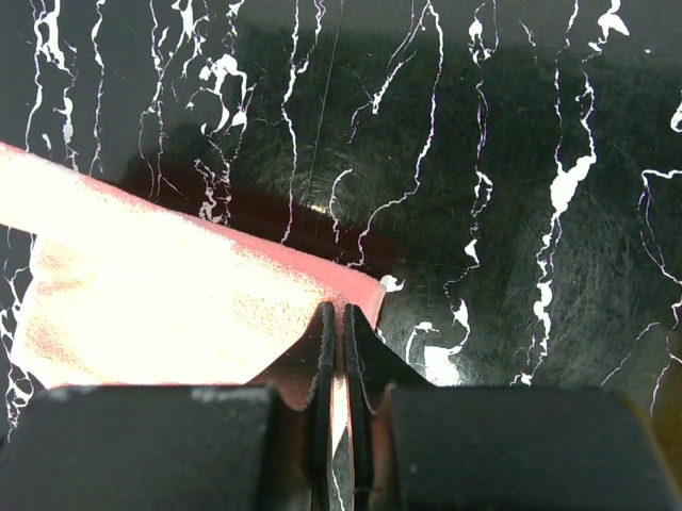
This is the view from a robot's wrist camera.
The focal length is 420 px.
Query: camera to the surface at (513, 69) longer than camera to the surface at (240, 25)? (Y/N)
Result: N
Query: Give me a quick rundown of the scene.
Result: A folded pink cloth, washed out nearly to white by bright light, lies on a glossy black surface with white marble-like veins. The dark gripper jaws come in from the bottom edge, with their tips over the cloth near its right end.
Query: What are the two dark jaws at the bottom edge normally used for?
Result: gripping and holding objects
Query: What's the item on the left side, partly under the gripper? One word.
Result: Cloth
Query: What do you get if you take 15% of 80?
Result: 15% of 80 is 12.
